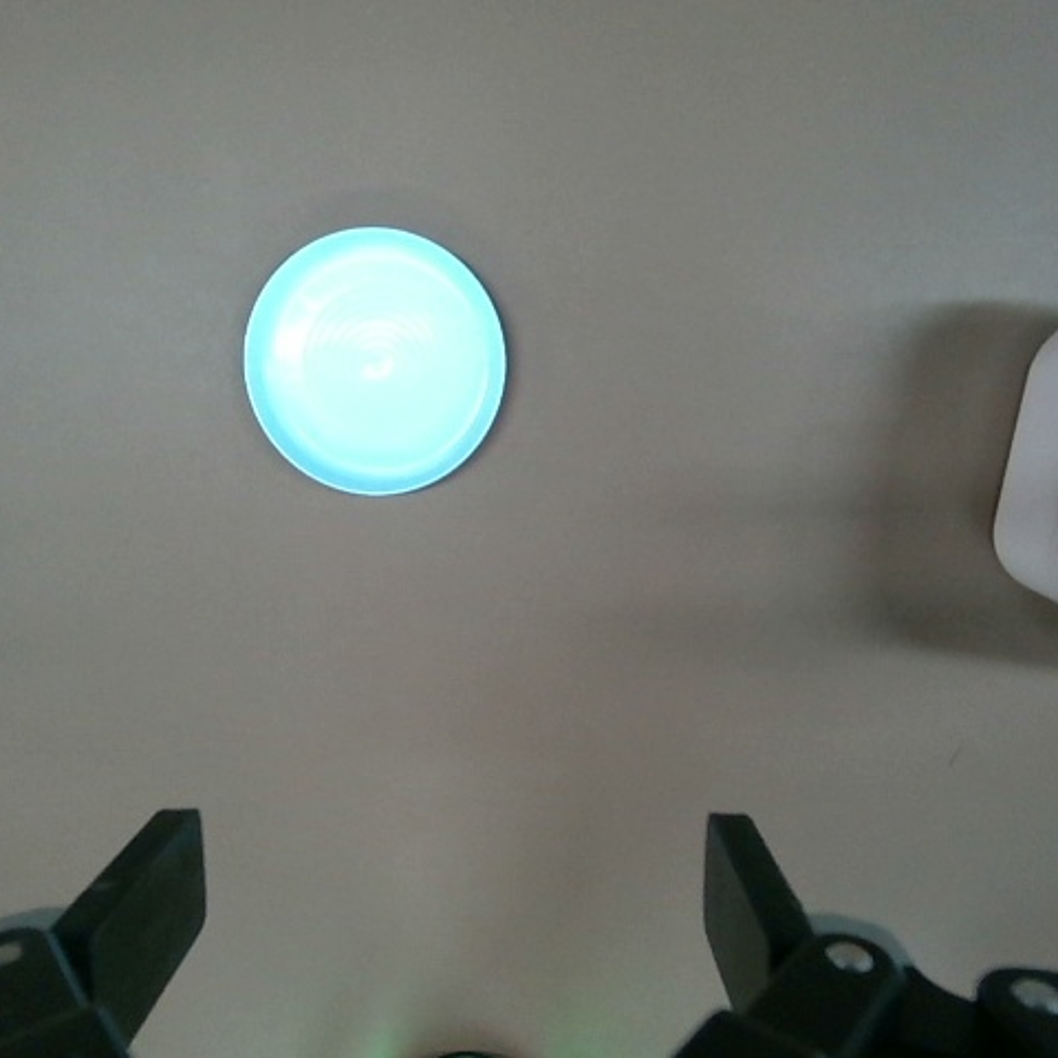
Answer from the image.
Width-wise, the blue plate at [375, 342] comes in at 18.4 cm.
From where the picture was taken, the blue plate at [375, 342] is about 61.1 cm away.
